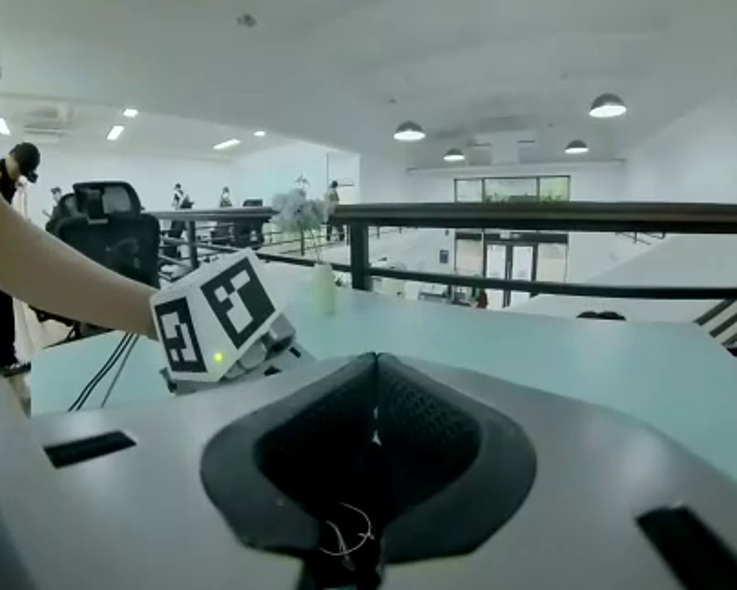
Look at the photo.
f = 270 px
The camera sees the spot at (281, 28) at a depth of 2.5 metres.
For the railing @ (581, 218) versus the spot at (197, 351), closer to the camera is the spot at (197, 351).
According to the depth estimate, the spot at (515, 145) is 4.9 metres from the camera.
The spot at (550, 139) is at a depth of 4.8 metres.
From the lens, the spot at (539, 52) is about 2.6 metres away.
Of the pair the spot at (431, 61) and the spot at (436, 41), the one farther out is the spot at (431, 61).
